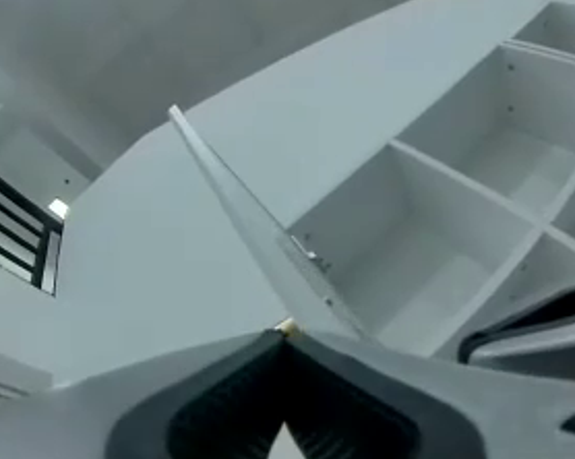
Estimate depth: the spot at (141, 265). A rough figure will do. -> 1.1 m
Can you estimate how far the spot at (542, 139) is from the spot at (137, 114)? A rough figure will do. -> 4.4 m
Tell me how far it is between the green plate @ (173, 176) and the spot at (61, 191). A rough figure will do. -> not in view
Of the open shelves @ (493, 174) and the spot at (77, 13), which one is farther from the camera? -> the spot at (77, 13)
